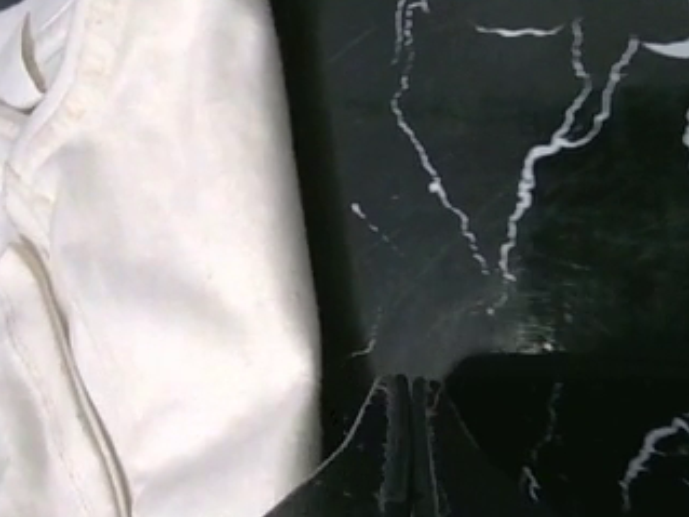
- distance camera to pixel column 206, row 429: 19 cm
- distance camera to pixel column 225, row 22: 17 cm
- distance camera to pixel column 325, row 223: 17 cm
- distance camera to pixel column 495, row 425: 14 cm
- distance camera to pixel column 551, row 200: 13 cm
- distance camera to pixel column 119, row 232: 21 cm
